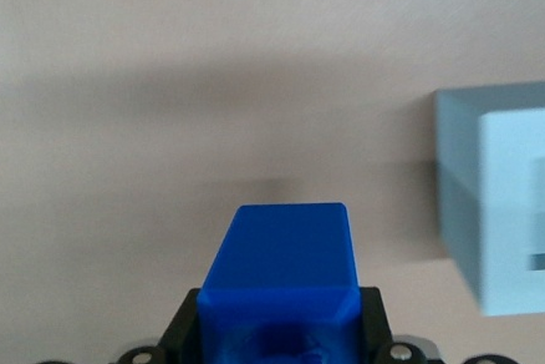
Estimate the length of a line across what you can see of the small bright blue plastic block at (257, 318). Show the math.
Real size ≈ 4.4 cm
Endpoints: (201, 320), (359, 316)
Size in pixels = √((359 - 201)² + (320 - 316)²) = 158 px
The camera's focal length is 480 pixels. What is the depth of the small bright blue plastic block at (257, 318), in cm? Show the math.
Distance = focal length · real size / size in pixels = 480 · 4.4 / 158 = 13.4 cm
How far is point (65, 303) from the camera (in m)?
0.30
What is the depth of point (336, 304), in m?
0.13
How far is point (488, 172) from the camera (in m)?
0.20
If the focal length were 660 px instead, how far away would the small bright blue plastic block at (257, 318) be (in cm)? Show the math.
Distance = focal length · real size / size in pixels = 660 · 4.4 / 158 = 18.4 cm
